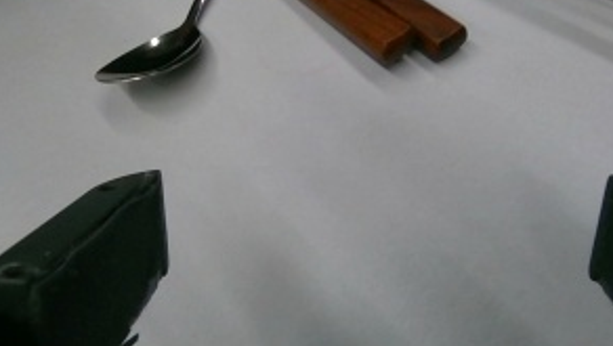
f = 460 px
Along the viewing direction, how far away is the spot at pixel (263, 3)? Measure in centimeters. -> Roughly 20.5 centimeters.
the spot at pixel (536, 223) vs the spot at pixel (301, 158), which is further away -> The spot at pixel (301, 158) is the farther one.
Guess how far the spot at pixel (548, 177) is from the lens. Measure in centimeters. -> Estimated at 13.6 centimeters.
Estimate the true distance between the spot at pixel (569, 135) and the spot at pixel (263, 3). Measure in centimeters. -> The distance is about 13.8 centimeters.
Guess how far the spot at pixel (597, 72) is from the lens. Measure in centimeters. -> That's 15.4 centimeters.
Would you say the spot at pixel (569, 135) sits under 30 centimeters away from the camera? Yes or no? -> Yes.
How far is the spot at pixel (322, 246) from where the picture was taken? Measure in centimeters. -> It's roughly 13.7 centimeters from the lens.
